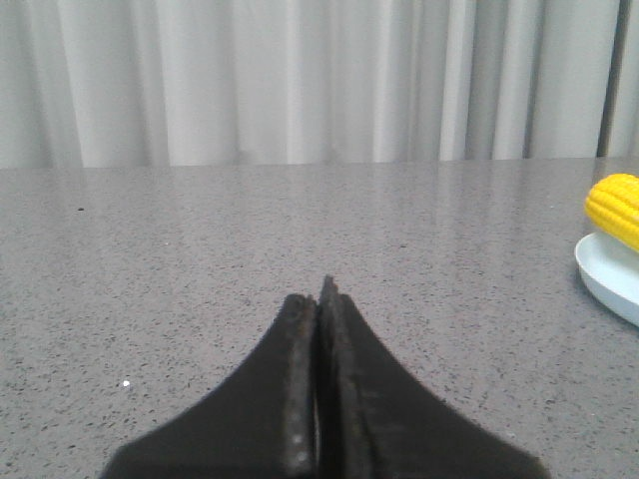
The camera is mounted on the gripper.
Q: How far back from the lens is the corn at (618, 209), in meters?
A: 0.369m
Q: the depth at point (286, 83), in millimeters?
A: 715mm
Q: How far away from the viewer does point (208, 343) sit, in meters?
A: 0.295m
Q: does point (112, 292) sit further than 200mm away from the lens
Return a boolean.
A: True
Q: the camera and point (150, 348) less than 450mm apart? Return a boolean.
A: True
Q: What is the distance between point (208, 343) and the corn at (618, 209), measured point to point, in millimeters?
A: 310mm
